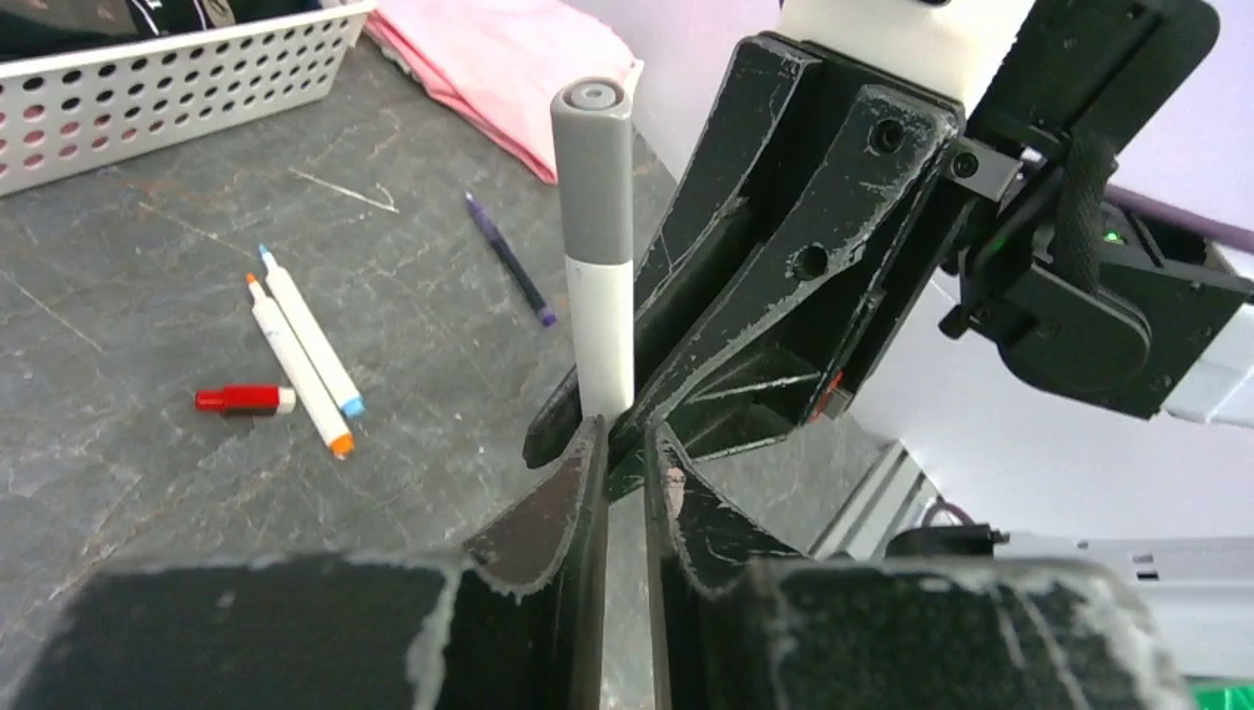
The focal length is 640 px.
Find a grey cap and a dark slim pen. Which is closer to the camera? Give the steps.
Grey cap: pixel (596, 178), depth ~ 10.4 cm
Dark slim pen: pixel (509, 259), depth ~ 46.7 cm
Comparison: 10.4 < 46.7
Answer: grey cap
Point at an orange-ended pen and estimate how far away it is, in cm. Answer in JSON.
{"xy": [296, 363], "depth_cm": 32.9}
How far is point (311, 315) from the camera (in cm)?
35.7
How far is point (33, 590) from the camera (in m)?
0.234
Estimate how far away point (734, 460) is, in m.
0.507
